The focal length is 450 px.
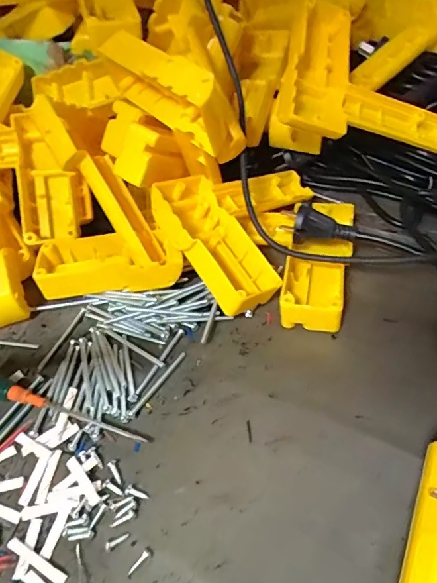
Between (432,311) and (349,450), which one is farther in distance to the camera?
(432,311)

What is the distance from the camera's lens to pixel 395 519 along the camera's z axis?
23.8 cm

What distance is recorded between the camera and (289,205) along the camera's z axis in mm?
388

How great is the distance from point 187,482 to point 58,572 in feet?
0.26

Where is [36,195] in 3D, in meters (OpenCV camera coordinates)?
(-0.157, -0.083, 0.386)

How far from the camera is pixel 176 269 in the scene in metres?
0.34

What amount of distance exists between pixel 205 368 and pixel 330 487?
0.11 meters

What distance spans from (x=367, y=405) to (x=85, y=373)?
0.19 meters

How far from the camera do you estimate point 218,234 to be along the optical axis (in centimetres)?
35.3

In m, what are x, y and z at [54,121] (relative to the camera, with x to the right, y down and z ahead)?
(-0.117, -0.122, 0.321)

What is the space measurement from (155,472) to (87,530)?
47mm

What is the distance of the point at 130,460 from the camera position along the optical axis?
0.892 ft

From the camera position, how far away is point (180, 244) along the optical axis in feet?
1.09

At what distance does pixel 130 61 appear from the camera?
30.7 cm

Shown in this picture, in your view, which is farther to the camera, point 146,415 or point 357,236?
point 357,236

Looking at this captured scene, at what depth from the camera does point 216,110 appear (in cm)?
30.3

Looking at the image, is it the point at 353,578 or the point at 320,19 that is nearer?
the point at 353,578

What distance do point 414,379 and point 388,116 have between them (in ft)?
0.70

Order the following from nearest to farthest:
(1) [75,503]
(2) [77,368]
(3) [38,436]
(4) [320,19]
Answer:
(1) [75,503]
(3) [38,436]
(2) [77,368]
(4) [320,19]

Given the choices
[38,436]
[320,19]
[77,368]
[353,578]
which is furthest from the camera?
[320,19]

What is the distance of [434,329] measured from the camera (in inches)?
12.51

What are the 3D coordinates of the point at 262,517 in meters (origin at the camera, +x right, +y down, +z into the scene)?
(0.024, 0.124, 0.244)

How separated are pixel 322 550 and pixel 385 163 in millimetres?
331
